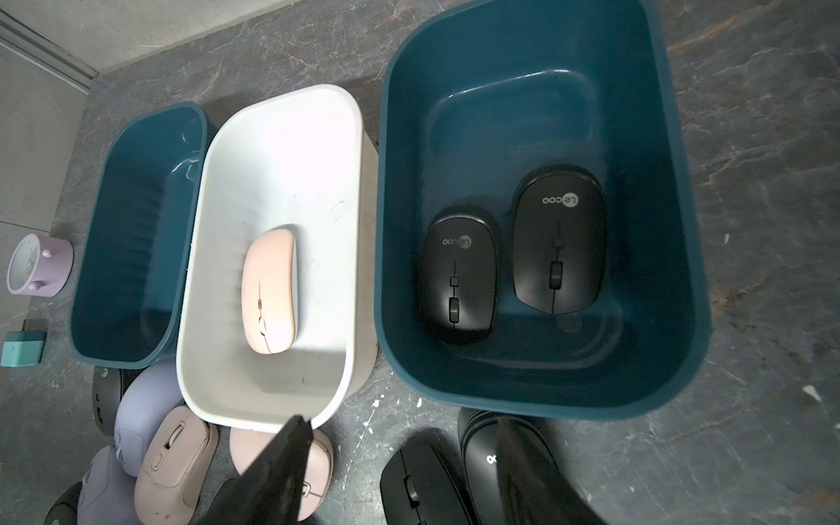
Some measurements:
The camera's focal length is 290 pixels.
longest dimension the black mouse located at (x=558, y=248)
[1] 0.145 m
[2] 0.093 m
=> 2
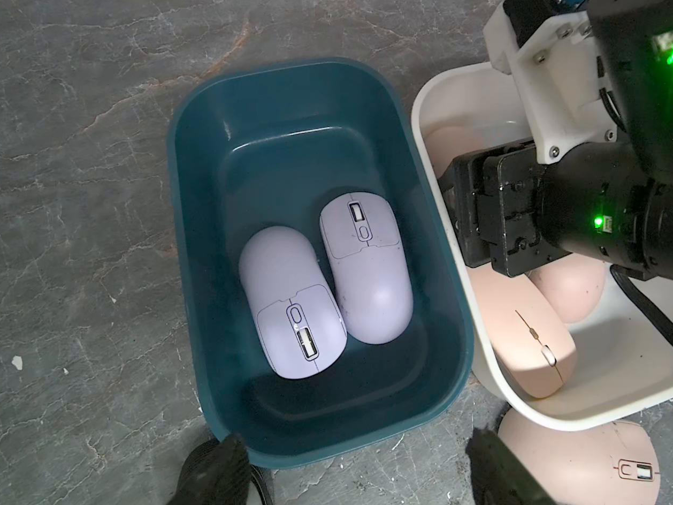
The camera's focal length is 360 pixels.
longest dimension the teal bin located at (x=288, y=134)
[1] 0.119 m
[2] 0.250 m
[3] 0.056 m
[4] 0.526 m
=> 2
